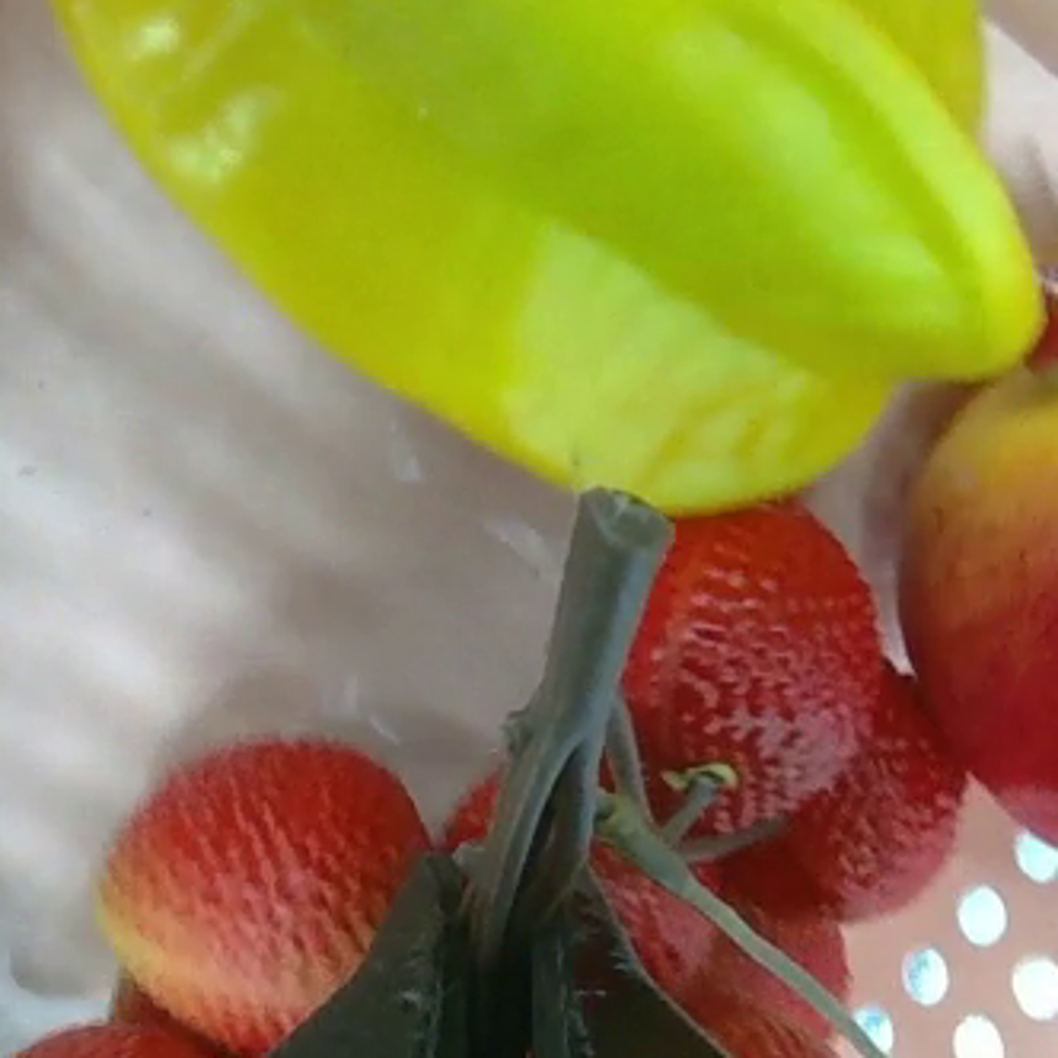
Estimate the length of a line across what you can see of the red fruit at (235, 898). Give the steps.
Physical size ~ 3.6 cm
Opposite edges: (143, 991), (375, 758)
Size in the image = sqrt((375 - 143)**2 + (991 - 758)**2) = 329 px
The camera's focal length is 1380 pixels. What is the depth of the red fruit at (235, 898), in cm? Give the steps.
Distance from the camera = focal length * physical size / size in the image = 1380 * 3.6 / 329 = 15.1 cm
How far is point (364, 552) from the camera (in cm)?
17.2
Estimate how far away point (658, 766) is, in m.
0.145
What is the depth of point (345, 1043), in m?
0.090
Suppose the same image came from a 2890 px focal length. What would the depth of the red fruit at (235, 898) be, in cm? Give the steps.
Distance from the camera = focal length * physical size / size in the image = 2890 * 3.6 / 329 = 31.6 cm
